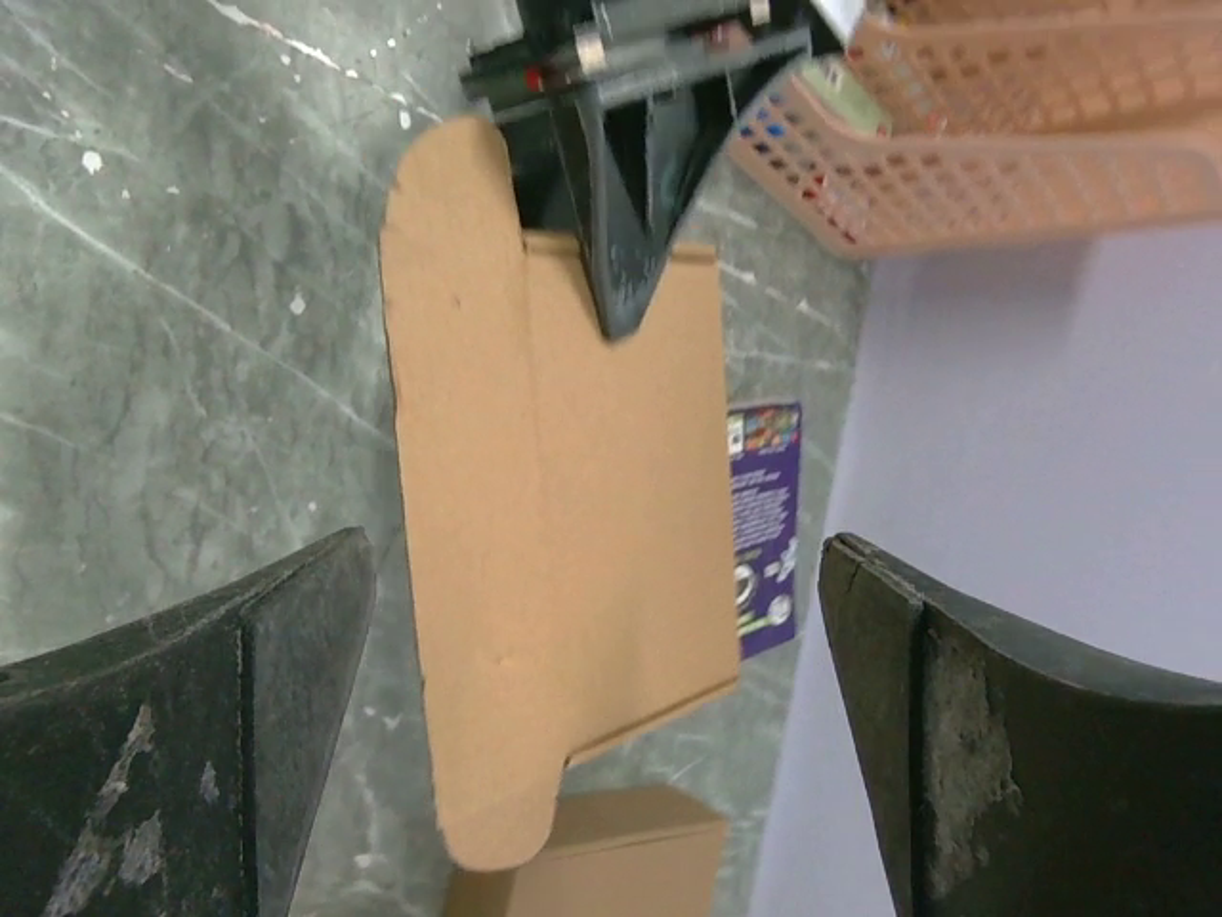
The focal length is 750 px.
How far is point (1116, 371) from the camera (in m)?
0.54
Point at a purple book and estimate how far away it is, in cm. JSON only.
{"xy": [766, 430], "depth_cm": 56.8}
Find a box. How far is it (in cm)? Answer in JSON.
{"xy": [566, 469], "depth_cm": 25.5}
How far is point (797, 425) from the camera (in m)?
0.58
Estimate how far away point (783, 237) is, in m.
0.60
